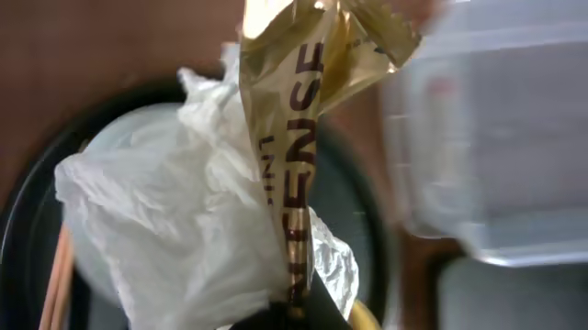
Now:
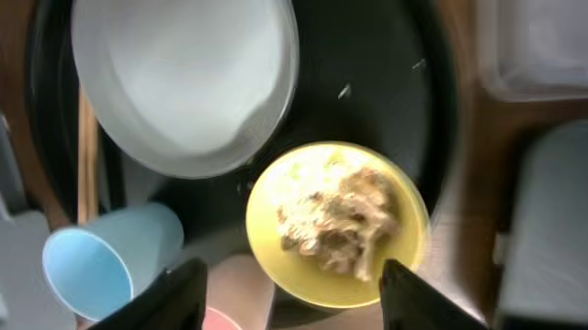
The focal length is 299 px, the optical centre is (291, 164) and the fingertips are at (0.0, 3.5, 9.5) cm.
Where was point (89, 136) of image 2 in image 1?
[62, 281]
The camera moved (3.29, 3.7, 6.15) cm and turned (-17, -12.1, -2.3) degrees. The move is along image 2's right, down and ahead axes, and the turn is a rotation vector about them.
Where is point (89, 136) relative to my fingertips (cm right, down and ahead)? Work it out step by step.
In image 1: (62, 281)
Lens distortion: small
With the camera's turn undone = (62, 281) rotated by (17, 12.1, 2.3) degrees = (157, 173)
Shift in x = 157 - 89 = 68 px
Pixels from centre = 157 - 291 = -134 px
Depth = (focal length * move right - pixels from centre * move ahead) / shift = (299 * 3.29 - (-134) * 6.15) / 68 = (983.71 - (-824.1)) / 68 = 1807.81 / 68 = 26.6 cm
Right of the camera = (x - centre x) * depth / focal length = (89 - 291) * 26.6 / 299 = -18.0 cm
Down from the camera = (y - centre y) * depth / focal length = (136 - 164) * 26.6 / 299 = -2.5 cm
Offset = (right, down, depth) - fingertips = (-18.0, -2.5, 26.6) - (0.0, 3.5, 9.5) = (-18.0, -6.0, 17.1) cm
Between the fingers? no
